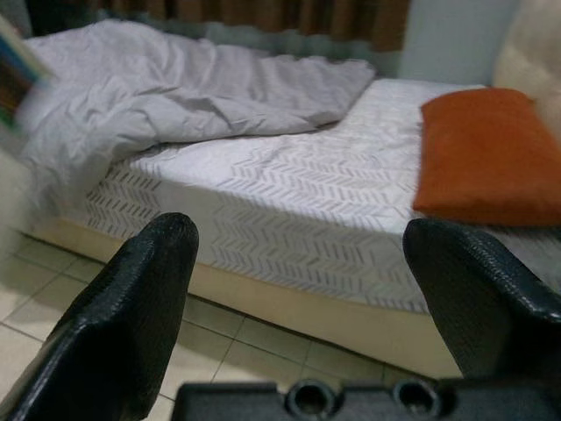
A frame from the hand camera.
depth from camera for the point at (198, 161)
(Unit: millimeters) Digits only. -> 736
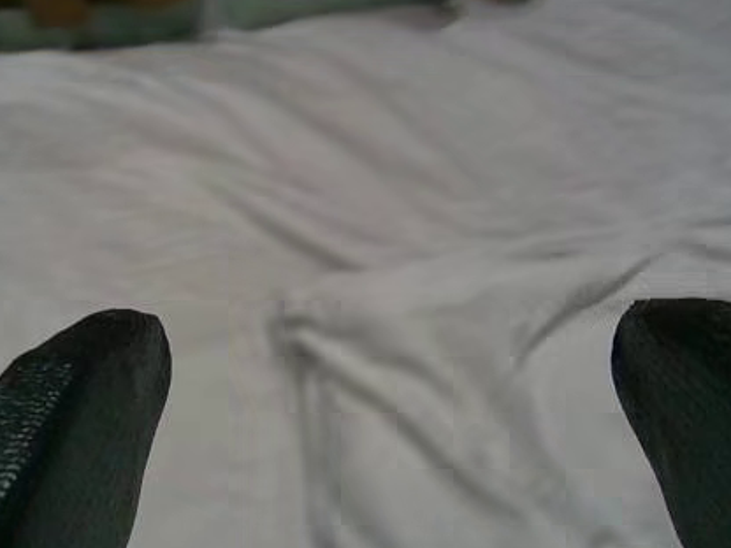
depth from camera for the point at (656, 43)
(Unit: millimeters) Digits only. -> 874
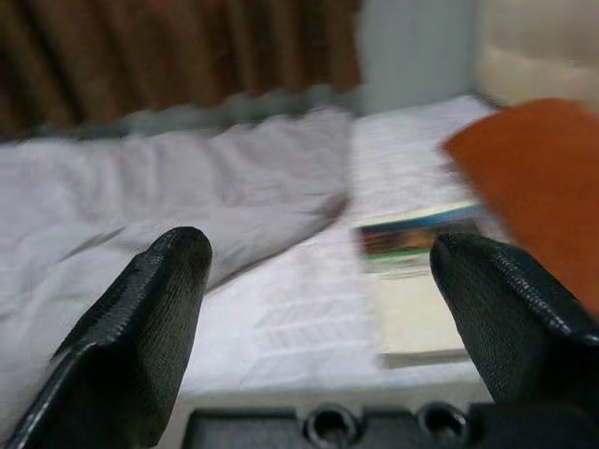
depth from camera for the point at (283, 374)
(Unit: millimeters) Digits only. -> 447
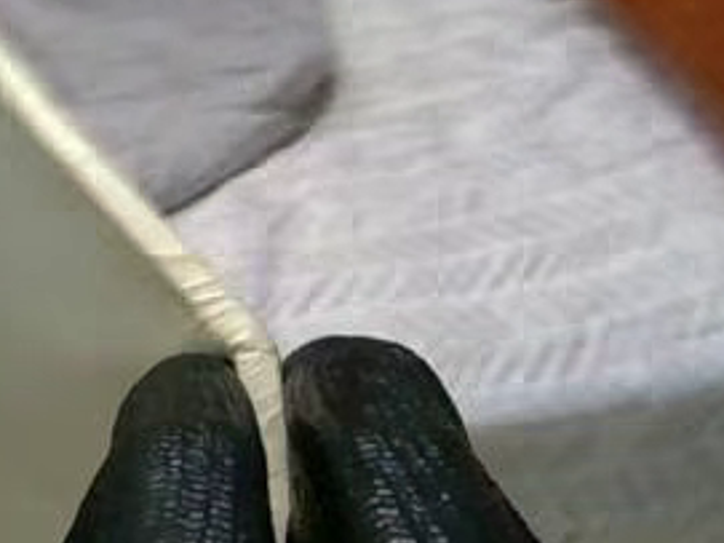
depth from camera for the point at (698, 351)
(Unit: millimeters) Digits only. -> 608
